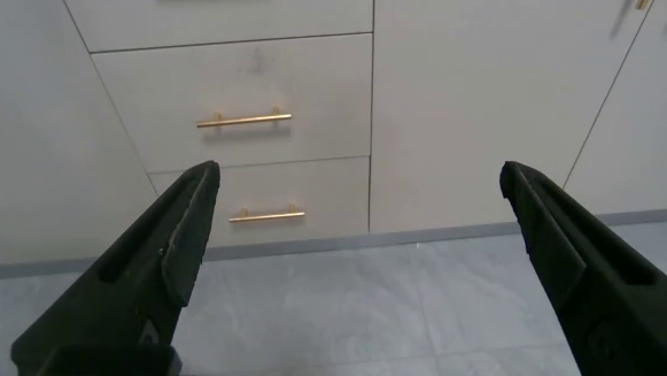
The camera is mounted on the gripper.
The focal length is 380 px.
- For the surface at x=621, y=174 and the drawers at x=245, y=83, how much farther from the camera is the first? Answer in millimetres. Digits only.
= 253
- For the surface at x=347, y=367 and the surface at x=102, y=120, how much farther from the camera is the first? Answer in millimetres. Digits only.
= 152
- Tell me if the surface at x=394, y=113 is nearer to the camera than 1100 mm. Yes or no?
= yes
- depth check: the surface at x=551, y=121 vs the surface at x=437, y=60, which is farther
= surface at x=551, y=121
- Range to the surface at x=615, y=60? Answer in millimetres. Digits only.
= 641
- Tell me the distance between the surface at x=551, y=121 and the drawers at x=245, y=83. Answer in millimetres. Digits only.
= 585
